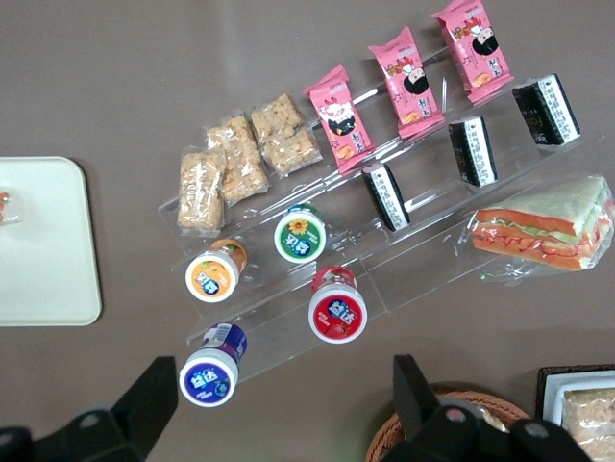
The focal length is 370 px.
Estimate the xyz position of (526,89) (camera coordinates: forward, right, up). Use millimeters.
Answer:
(407, 238, 158)

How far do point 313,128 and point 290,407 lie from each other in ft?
1.50

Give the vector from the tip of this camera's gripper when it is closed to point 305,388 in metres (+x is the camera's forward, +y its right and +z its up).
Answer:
(0.463, -0.001, -0.209)

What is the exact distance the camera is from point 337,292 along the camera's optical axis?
0.34 meters

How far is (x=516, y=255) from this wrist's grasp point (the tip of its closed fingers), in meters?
0.30

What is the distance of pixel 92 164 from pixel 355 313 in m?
0.46

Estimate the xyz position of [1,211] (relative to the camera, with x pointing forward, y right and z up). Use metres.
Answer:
(0.563, -0.476, 0.031)

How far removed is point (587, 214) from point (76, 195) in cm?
64.4

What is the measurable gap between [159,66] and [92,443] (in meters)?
0.55

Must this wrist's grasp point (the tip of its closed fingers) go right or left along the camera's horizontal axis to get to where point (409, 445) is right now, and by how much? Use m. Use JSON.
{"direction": "right", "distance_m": 0.031}

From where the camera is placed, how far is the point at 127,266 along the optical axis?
0.58 m

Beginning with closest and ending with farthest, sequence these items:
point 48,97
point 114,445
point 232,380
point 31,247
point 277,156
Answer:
1. point 114,445
2. point 232,380
3. point 277,156
4. point 48,97
5. point 31,247

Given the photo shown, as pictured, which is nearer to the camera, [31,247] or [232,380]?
[232,380]

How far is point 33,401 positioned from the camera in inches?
24.84

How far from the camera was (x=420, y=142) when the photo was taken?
53.5 centimetres

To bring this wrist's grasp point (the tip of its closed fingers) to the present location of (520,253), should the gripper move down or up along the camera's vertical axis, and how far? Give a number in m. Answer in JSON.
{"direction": "up", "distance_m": 0.032}

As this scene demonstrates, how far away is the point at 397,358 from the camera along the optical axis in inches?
5.21

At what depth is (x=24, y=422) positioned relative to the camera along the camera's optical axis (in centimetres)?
63.9

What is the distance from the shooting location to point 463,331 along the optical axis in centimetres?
59.4

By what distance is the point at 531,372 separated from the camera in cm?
60.6

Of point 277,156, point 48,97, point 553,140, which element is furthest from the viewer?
point 48,97

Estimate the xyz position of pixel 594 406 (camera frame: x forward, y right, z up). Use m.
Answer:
(0.561, 0.432, -0.267)

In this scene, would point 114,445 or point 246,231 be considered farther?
point 246,231

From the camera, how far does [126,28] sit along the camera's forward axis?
0.51 metres

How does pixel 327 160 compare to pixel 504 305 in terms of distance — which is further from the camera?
pixel 504 305

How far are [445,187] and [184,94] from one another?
1.322ft

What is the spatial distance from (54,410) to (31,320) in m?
0.17
